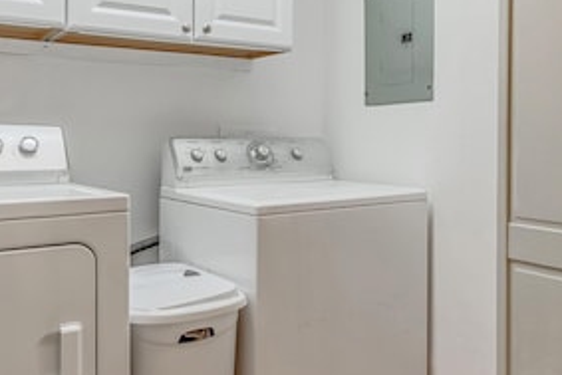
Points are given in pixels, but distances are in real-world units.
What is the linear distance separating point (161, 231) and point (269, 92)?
0.72 meters

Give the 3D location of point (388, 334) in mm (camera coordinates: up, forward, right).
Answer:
(-488, 2006, 366)

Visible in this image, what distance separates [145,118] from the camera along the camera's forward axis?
2321mm

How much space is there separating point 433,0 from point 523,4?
0.66 meters

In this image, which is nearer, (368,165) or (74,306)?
(74,306)

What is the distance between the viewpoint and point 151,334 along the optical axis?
163 centimetres

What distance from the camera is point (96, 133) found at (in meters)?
2.23

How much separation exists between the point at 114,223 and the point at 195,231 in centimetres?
52

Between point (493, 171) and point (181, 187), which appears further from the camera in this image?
point (181, 187)

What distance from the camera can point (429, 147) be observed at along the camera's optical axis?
209cm

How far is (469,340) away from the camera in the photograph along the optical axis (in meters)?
1.98

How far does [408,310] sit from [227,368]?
0.67m

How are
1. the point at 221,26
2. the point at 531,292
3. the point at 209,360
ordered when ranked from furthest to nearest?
the point at 221,26
the point at 209,360
the point at 531,292

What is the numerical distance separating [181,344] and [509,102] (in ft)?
3.48

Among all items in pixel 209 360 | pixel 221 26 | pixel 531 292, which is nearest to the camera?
pixel 531 292

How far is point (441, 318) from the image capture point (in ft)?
6.84

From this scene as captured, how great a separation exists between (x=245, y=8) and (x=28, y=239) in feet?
3.54

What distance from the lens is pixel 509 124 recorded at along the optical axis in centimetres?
148

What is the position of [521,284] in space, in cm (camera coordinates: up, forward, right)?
(-24, 146, 61)

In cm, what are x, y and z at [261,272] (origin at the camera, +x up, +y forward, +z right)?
(-24, 174, -5)

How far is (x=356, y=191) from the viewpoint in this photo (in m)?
2.07

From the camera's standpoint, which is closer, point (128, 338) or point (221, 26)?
point (128, 338)

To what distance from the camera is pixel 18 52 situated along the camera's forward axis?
6.84 feet
